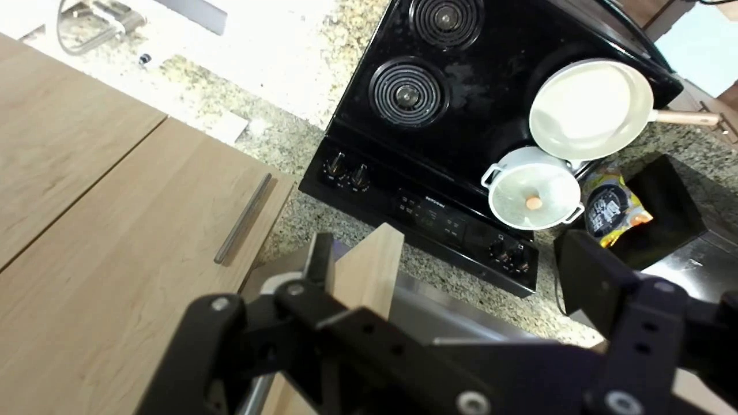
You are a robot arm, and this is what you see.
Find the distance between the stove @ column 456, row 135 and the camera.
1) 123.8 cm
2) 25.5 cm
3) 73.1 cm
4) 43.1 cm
1
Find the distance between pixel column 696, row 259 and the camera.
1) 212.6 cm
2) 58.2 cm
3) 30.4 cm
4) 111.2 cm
4
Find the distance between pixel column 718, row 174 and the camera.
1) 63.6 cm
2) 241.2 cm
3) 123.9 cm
3
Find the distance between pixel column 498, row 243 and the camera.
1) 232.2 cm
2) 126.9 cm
2
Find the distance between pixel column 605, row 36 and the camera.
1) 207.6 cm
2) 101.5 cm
2
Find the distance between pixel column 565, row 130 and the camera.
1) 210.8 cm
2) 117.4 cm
2
